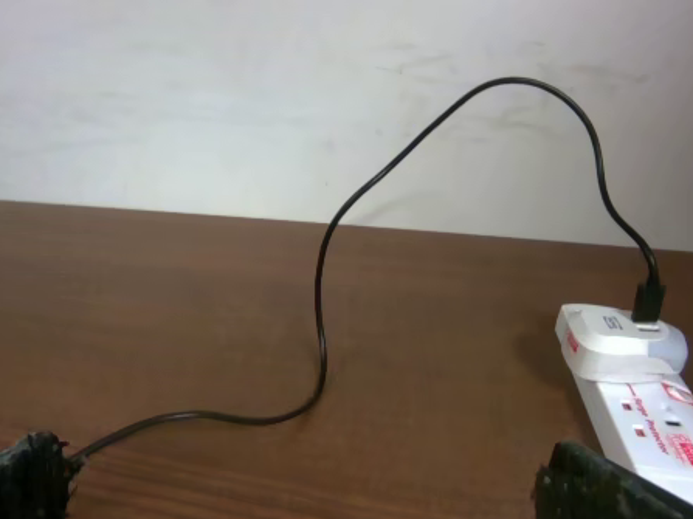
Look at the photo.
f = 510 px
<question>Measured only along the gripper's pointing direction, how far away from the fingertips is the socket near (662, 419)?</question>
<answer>0.173 metres.</answer>
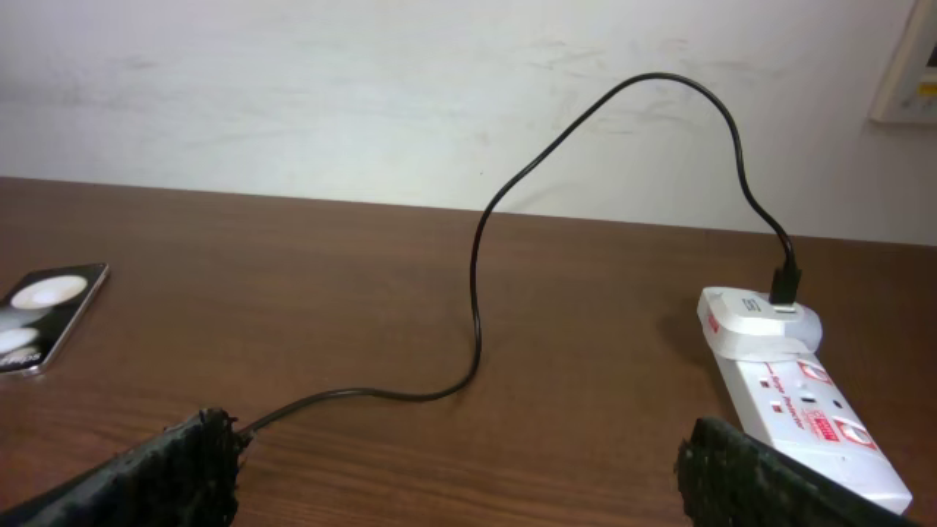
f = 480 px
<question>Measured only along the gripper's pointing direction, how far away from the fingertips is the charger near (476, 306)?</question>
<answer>0.303 metres.</answer>
